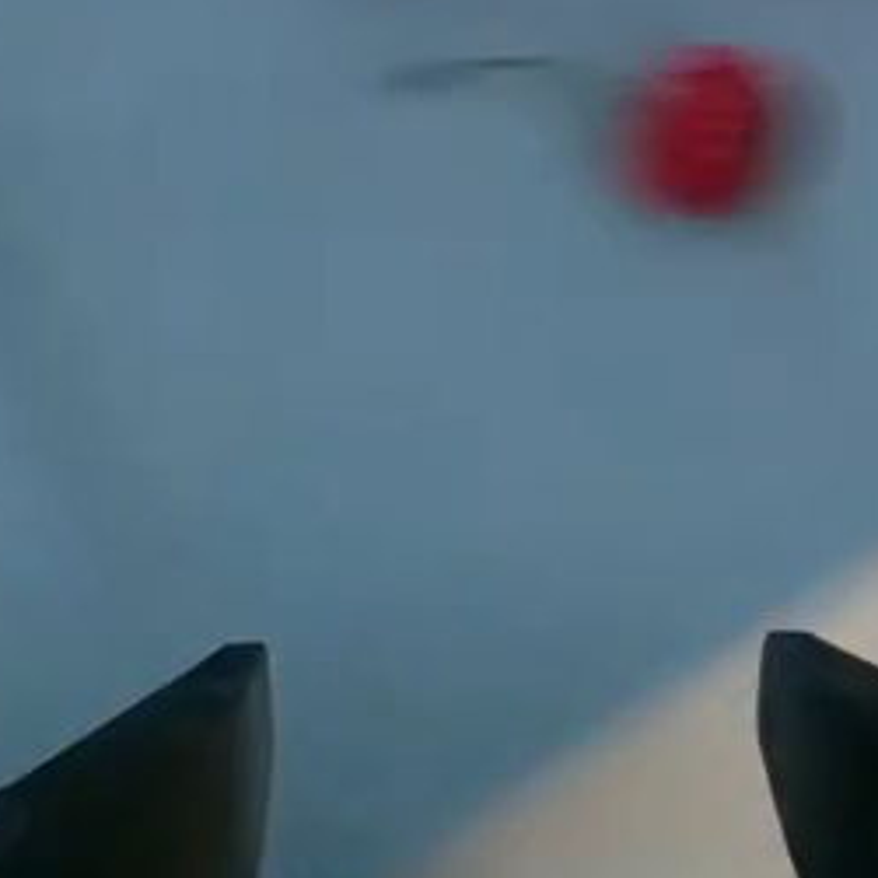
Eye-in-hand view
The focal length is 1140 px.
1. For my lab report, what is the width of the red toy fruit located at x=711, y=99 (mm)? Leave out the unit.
23
